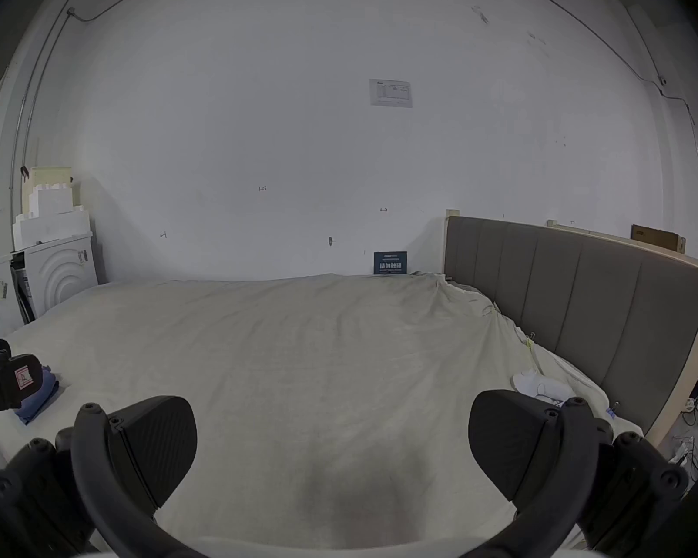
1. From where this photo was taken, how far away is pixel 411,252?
127.9 centimetres
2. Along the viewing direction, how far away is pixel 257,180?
112.5 centimetres
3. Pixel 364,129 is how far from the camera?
109.1 centimetres
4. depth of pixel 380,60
97.5 centimetres
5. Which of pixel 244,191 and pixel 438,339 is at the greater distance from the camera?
Pixel 244,191
